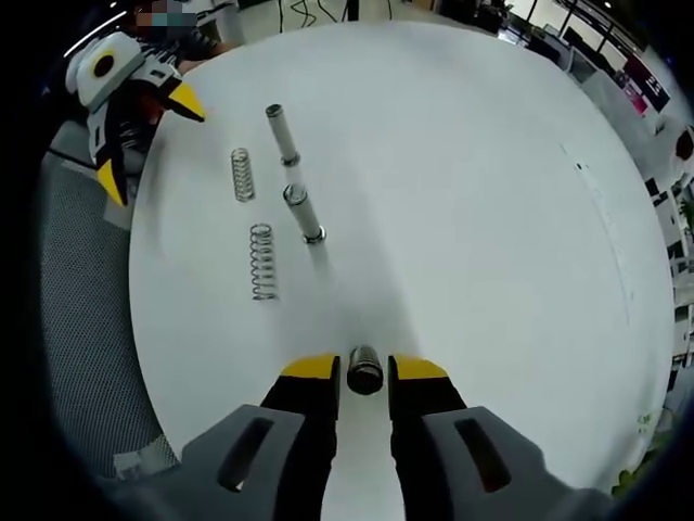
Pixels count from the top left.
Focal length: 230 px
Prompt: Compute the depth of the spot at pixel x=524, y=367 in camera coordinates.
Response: I'd estimate 12.9 centimetres.

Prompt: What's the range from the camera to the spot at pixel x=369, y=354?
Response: Close to 12.7 centimetres.

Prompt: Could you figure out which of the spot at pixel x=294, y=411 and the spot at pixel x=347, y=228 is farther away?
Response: Probably the spot at pixel x=347, y=228.

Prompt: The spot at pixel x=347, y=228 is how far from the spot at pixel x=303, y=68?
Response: Just about 25.8 centimetres.

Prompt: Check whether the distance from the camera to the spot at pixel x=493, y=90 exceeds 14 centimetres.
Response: Yes.

